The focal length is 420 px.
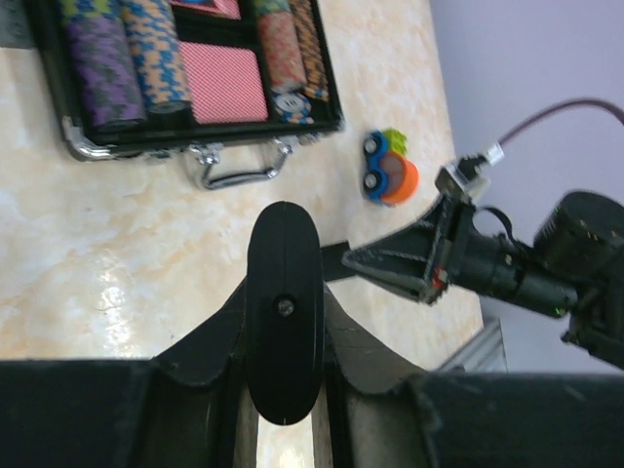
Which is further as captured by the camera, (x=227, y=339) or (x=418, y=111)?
(x=418, y=111)

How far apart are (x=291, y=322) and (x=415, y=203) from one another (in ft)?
2.015

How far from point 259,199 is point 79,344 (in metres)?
0.208

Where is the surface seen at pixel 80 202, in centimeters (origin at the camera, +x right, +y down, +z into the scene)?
(-16.3, -2.2, 28.5)

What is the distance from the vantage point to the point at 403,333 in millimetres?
598

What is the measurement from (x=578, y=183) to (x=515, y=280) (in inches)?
18.79

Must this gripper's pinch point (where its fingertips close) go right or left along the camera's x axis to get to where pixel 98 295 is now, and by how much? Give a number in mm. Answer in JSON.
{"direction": "left", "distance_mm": 141}

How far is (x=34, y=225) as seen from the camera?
0.261 metres

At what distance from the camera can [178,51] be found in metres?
0.306

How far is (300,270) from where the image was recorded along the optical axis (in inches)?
3.20

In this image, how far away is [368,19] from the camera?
0.615 meters

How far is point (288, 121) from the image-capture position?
0.409 meters

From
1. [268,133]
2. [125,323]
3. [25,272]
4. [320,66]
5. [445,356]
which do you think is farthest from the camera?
[445,356]

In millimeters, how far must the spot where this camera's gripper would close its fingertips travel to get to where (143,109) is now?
203

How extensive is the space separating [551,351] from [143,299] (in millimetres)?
799

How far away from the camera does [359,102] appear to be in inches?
22.56

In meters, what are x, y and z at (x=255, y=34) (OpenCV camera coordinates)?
(-0.055, -0.194, 0.405)

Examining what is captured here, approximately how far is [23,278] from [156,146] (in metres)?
0.122

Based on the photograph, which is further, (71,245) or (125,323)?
(125,323)

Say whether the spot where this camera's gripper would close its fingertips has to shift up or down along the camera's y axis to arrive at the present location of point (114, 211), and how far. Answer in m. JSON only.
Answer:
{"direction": "up", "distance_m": 0.036}

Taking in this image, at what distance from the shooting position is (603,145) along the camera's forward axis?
0.727 m

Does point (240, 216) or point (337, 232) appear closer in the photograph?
point (240, 216)

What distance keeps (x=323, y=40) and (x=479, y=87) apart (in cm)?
48.3

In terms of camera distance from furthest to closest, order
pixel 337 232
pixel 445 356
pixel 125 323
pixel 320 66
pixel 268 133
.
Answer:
pixel 445 356
pixel 337 232
pixel 320 66
pixel 268 133
pixel 125 323

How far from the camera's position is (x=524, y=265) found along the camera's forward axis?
0.390 m

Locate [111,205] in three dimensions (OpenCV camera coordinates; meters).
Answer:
(-0.149, -0.021, 0.302)

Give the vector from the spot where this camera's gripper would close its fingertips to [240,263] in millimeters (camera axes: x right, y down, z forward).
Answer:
(-57, 8, 241)
